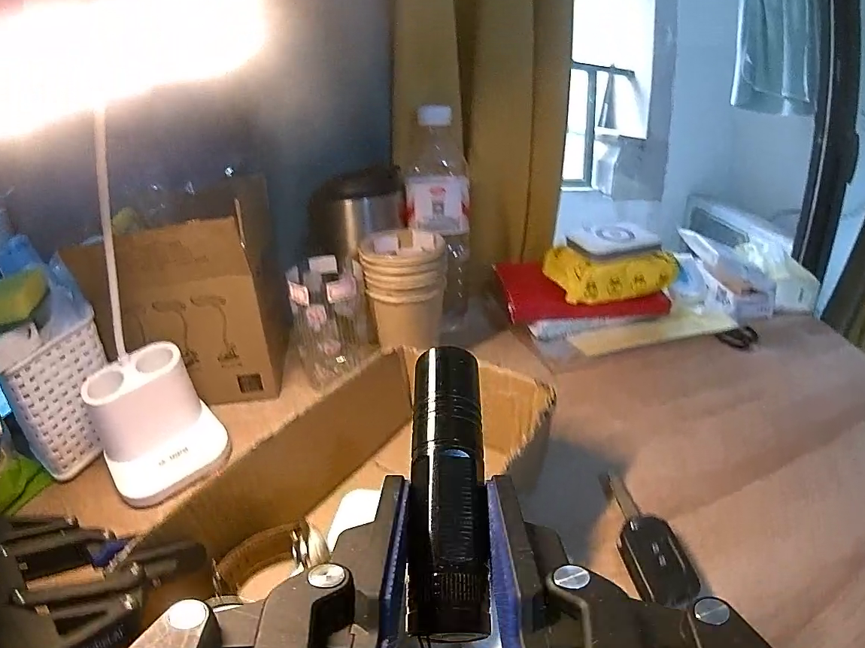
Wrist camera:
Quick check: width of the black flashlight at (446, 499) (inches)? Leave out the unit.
0.8
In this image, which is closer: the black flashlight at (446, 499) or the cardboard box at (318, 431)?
black flashlight
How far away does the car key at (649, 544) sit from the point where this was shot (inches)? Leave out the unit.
9.5
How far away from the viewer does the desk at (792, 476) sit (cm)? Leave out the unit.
28.6
